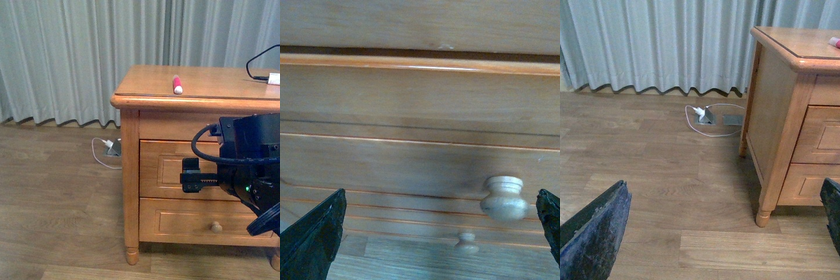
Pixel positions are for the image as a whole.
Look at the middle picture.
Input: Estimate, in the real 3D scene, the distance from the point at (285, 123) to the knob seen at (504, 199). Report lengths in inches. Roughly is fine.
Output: 4 inches
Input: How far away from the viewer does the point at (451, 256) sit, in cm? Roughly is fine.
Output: 39 centimeters
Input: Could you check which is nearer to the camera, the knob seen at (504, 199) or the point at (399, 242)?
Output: The knob seen at (504, 199)
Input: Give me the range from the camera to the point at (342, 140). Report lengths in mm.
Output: 104 millimeters
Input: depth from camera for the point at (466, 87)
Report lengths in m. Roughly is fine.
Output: 0.07 meters
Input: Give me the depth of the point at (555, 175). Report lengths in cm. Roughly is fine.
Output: 11 centimeters
